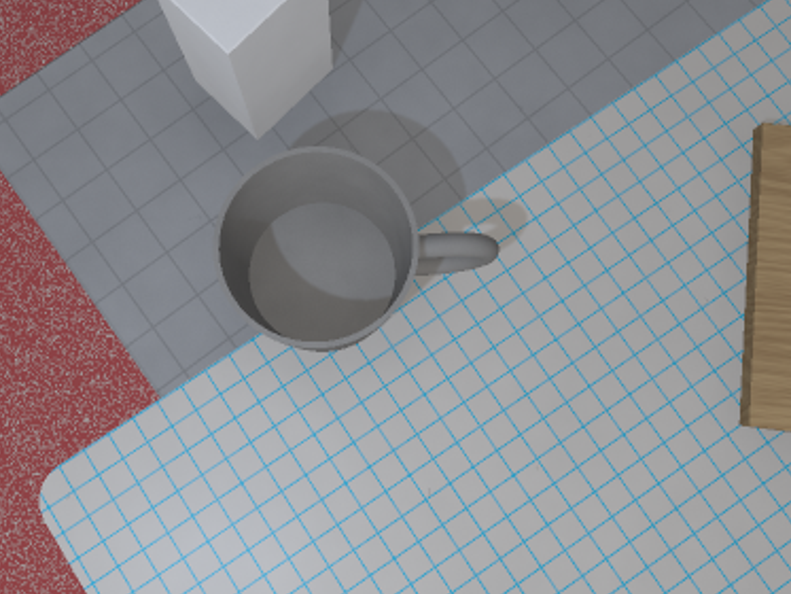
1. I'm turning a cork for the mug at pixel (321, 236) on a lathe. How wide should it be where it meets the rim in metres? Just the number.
0.075
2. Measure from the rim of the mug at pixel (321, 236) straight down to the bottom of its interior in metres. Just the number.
0.063
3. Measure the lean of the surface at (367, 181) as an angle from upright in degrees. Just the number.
4
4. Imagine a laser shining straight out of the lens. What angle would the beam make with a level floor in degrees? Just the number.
81
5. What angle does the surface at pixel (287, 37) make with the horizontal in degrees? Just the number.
90
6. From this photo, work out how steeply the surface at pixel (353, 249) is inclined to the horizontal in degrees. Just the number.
0
